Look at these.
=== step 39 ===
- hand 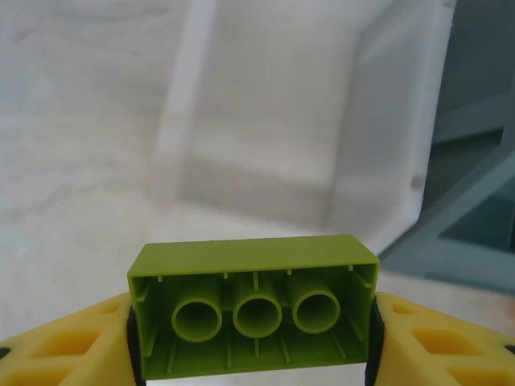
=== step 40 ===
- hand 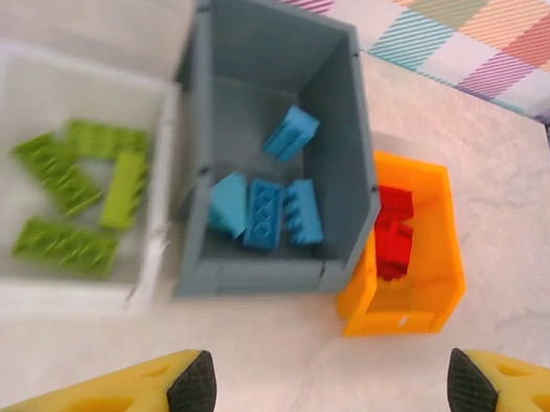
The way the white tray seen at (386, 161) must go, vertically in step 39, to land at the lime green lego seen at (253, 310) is down.
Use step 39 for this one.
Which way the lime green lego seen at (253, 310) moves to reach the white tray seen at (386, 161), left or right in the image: right.
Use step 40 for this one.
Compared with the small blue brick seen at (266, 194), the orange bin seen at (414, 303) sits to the right in the photo.
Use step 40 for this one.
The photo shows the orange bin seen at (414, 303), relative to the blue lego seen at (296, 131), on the right.
